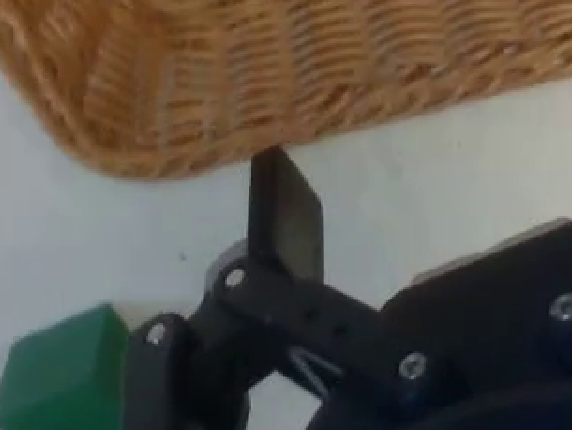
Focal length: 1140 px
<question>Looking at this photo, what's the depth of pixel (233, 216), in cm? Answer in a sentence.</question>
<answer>Looking through the camera, pixel (233, 216) is about 46.8cm away.</answer>
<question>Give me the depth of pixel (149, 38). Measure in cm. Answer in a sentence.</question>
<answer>The distance from the camera to pixel (149, 38) is 40.3cm.</answer>
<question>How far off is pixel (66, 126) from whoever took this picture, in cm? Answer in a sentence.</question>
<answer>Looking through the camera, pixel (66, 126) is about 37.6cm away.</answer>
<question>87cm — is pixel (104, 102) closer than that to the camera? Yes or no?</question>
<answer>Yes</answer>
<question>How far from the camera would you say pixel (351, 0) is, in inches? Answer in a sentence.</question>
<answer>The estimated depth of pixel (351, 0) from the camera is 15.4in.</answer>
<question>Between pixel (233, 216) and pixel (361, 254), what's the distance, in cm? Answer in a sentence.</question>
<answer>The distance separating pixel (233, 216) and pixel (361, 254) is roughly 5.6cm.</answer>
